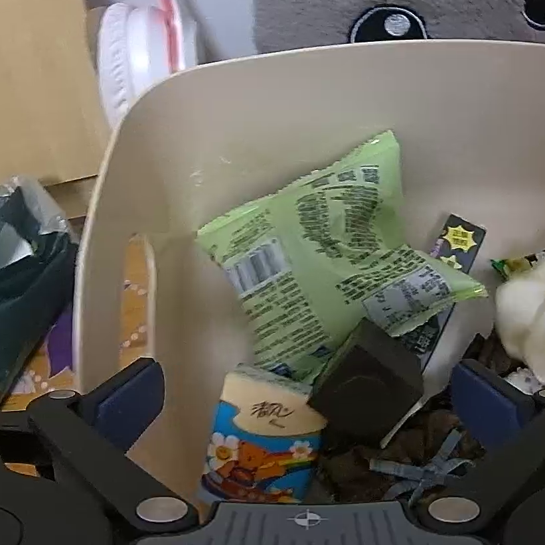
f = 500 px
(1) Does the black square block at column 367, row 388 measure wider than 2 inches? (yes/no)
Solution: no
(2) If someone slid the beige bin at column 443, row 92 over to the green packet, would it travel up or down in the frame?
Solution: down
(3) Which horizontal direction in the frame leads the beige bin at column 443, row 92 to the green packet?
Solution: left
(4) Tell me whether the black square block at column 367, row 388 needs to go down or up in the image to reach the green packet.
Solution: up
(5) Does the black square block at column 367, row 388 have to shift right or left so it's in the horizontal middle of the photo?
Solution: left
